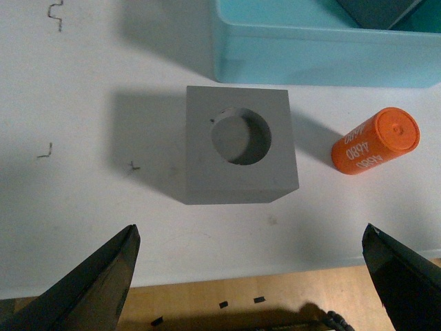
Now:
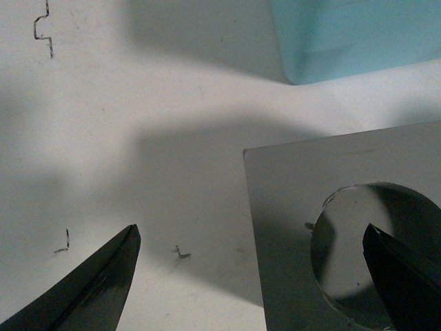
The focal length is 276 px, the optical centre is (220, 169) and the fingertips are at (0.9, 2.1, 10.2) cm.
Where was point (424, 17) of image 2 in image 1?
[284, 54]
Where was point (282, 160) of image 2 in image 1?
[203, 92]
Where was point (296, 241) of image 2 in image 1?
[205, 126]
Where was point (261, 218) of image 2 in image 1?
[190, 115]
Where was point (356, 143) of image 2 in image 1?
[237, 91]
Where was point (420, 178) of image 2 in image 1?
[261, 109]
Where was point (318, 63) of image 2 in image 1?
[230, 68]
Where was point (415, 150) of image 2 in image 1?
[262, 98]
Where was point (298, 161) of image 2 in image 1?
[211, 93]
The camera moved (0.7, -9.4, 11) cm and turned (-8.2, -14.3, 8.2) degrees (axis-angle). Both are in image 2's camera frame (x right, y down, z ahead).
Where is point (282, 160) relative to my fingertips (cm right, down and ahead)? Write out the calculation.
In image 1: (203, 92)
Lens distortion: small
Without the rotation = (203, 92) rotated by (8.2, 14.3, -8.2) degrees = (259, 45)
Shift in y = 45 - 160 = -115 px
Pixels from centre = 45 - 169 = -124 px
Depth = (focal length * move down - pixels from centre * move ahead) / shift = (276 * (-9.4) - (-124) * 11) / (-115) = (-2594.4 - (-1364)) / (-115) = -1230.4 / (-115) = 10.7 cm
Right of the camera = (x - centre x) * depth / focal length = (282 - 220) * 10.7 / 276 = 2.4 cm
Down from the camera = (y - centre y) * depth / focal length = (160 - 169) * 10.7 / 276 = -0.3 cm
Offset = (right, down, depth) - fingertips = (2.4, -0.3, 10.7) - (0.9, 2.1, 10.2) = (1.5, -2.4, 0.5) cm
If I closed now, would that point be between the fingertips? no
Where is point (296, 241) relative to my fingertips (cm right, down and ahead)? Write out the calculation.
In image 1: (205, 126)
Lens distortion: small
Without the rotation = (205, 126) rotated by (8.2, 14.3, -8.2) degrees = (266, 81)
Shift in y = 81 - 241 = -160 px
Pixels from centre = 81 - 169 = -88 px
Depth = (focal length * move down - pixels from centre * move ahead) / shift = (276 * (-9.4) - (-88) * 11) / (-160) = (-2594.4 - (-968)) / (-160) = -1626.4 / (-160) = 10.2 cm
Right of the camera = (x - centre x) * depth / focal length = (296 - 220) * 10.2 / 276 = 2.8 cm
Down from the camera = (y - centre y) * depth / focal length = (241 - 169) * 10.2 / 276 = 2.7 cm
Offset = (right, down, depth) - fingertips = (2.8, 2.7, 10.2) - (0.9, 2.1, 10.2) = (1.9, 0.6, 0.0) cm
If I closed now, would that point be between the fingertips? yes
